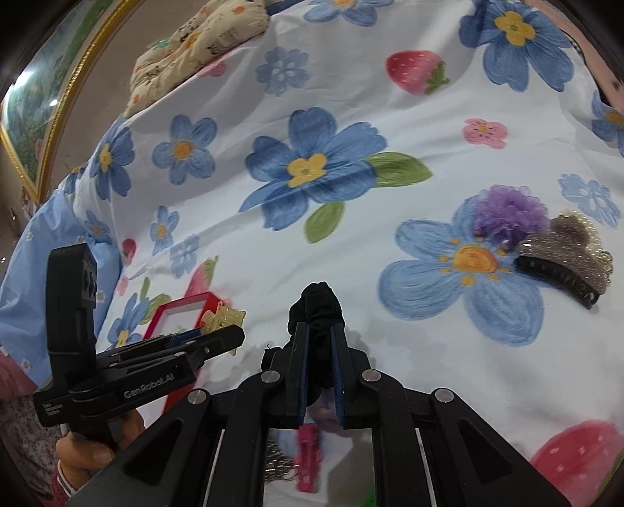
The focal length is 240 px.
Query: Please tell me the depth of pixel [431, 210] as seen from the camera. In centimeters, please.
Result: 23.9 centimeters or so.
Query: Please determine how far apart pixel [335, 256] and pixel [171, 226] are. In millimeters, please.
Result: Approximately 486 millimeters.
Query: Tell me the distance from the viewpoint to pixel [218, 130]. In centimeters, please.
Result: 41.6 centimeters, roughly.
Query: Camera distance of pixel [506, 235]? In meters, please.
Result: About 0.162 meters.
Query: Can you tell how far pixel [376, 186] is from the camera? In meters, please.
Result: Roughly 0.304 meters.
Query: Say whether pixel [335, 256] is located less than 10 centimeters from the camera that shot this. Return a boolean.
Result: False
